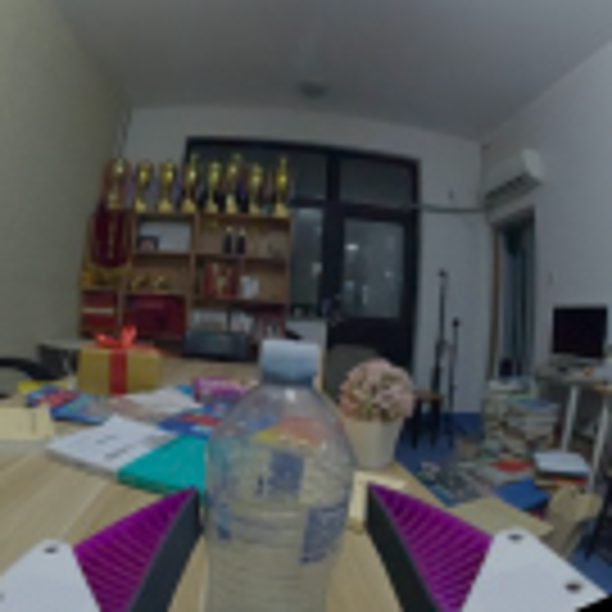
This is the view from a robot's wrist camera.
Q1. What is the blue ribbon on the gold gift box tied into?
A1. The ribbon is red, tied in a bow.

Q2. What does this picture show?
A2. A cluttered room seen from a gripper, with a clear plastic bottle in front, a wooden table holding books, a gift box and a flower pot, and a shelf topped with gold trophies behind.

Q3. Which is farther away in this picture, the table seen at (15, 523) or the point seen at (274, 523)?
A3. the table

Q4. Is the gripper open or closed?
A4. It's open.

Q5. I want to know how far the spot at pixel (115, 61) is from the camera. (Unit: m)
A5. 2.55 m

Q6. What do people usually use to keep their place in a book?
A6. A bookmark.

